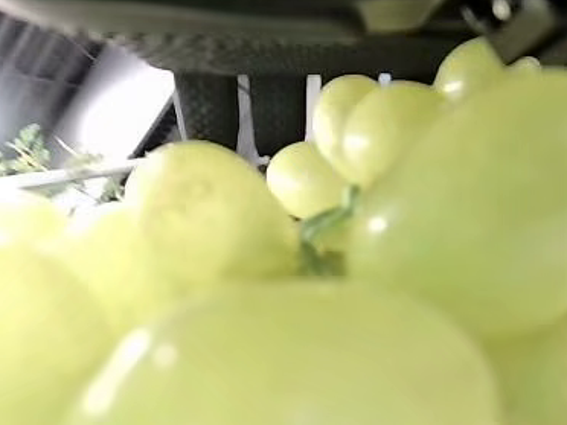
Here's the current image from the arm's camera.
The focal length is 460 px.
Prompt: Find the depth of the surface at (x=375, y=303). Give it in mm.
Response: 48 millimetres

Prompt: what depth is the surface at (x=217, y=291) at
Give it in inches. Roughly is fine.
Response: 2 inches

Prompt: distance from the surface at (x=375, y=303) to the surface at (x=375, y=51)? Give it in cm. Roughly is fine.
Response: 4 centimetres

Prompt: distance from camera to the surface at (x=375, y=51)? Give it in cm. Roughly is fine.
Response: 7 centimetres

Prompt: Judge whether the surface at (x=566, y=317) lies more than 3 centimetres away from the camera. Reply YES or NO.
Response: YES

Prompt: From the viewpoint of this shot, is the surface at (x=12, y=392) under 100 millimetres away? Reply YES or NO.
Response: YES

